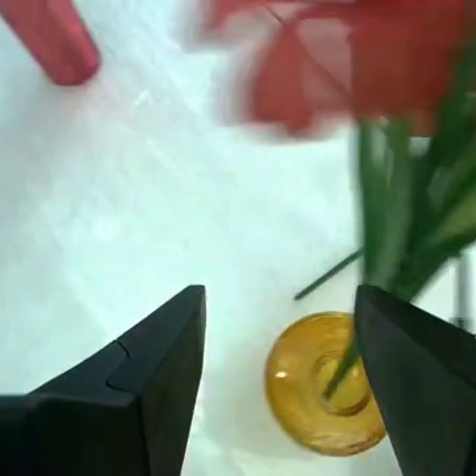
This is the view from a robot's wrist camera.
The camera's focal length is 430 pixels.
> To touch the red vase at pixel [45, 20] and then the gold vase at pixel [336, 425], should the gripper travel to the right or left?
Right.
> Which way does the gold vase at pixel [336, 425] slide in the picture if it's pulled away from the red vase at pixel [45, 20], left or right?
Right.
> If a loop walks image rows from top to bottom, which of the red vase at pixel [45, 20] or the gold vase at pixel [336, 425] does it hit first?
The red vase.
> If this photo were flipped upside down, would the red vase at pixel [45, 20] appear above the gold vase at pixel [336, 425]?
No.
